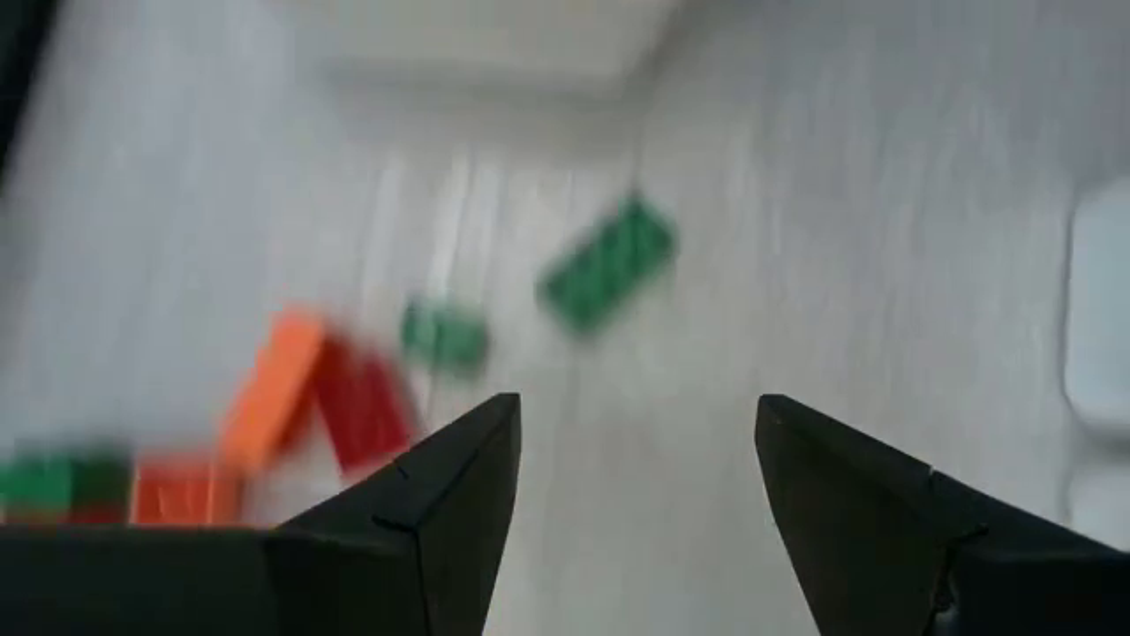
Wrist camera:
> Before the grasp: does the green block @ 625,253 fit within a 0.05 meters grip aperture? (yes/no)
yes
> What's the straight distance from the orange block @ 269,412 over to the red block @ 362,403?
roughly 0.036 meters
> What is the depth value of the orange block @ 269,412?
roughly 0.228 meters
